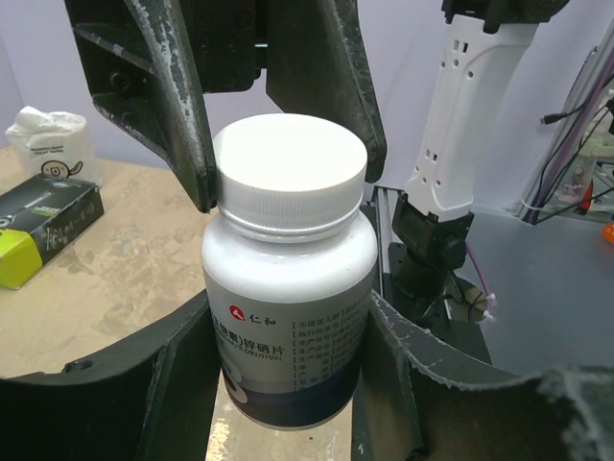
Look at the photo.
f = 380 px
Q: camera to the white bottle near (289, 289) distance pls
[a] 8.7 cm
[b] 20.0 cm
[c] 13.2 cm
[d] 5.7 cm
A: [a] 8.7 cm
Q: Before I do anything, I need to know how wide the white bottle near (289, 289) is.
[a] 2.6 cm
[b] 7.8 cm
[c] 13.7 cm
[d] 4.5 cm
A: [d] 4.5 cm
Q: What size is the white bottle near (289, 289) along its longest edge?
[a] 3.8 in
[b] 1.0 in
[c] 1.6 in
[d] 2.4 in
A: [a] 3.8 in
